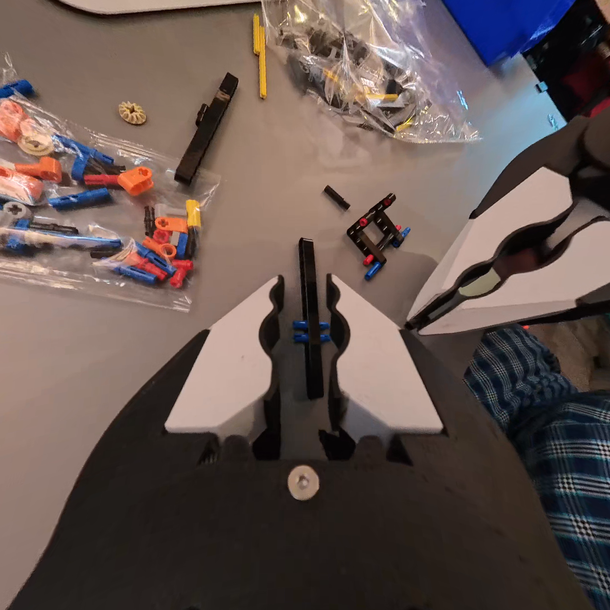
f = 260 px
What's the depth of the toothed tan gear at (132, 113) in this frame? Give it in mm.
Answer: ~146 millimeters
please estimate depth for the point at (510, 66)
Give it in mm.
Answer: ~469 millimeters
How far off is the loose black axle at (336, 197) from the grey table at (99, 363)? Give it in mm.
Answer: ~179 millimeters
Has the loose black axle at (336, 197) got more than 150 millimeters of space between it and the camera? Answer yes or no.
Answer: yes
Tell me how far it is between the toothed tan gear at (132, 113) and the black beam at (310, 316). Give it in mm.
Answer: ~155 millimeters
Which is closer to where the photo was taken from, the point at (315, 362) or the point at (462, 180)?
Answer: the point at (315, 362)
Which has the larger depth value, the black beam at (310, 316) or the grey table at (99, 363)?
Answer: the black beam
